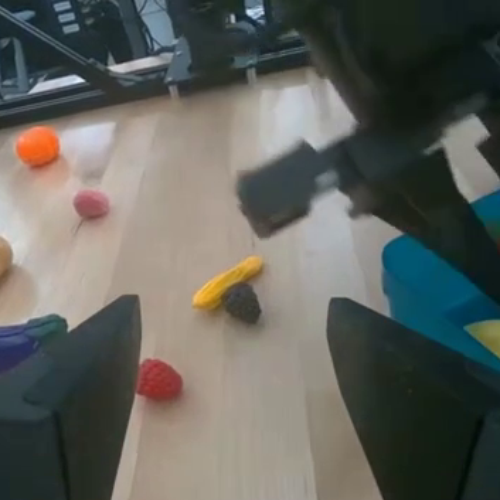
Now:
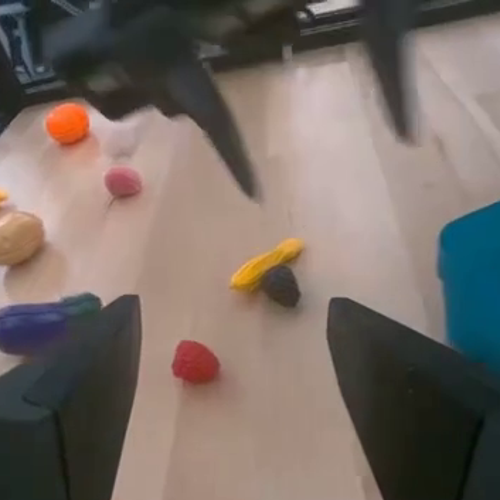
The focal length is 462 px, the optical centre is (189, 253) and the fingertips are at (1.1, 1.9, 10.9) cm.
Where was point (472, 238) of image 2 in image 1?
[411, 256]
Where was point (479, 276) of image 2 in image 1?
[416, 293]
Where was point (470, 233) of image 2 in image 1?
[409, 251]
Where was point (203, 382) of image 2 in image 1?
[166, 399]
